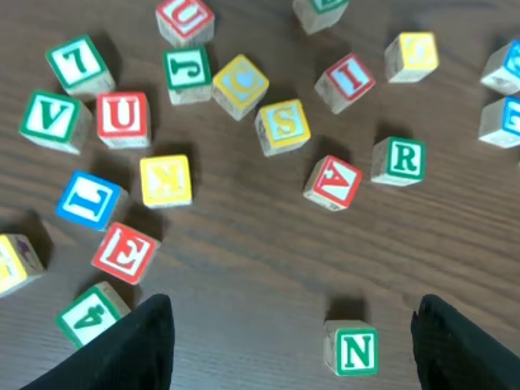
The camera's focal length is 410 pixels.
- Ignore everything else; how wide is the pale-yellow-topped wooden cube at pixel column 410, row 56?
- 41 millimetres
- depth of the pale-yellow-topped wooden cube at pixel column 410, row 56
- 318 millimetres
